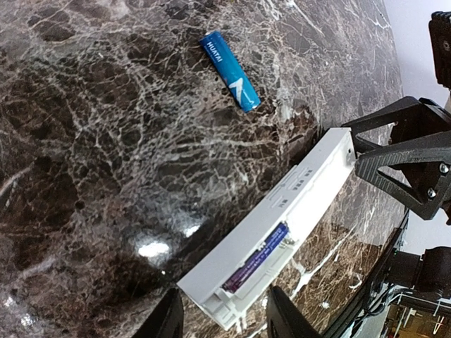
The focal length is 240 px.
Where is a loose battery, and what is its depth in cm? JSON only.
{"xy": [229, 70], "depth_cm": 10.6}
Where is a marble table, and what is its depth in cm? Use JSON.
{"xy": [106, 176], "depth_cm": 8.6}
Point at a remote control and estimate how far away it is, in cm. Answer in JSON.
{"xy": [282, 225], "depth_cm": 11.7}
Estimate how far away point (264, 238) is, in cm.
10.9
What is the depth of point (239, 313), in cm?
10.3
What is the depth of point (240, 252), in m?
0.106
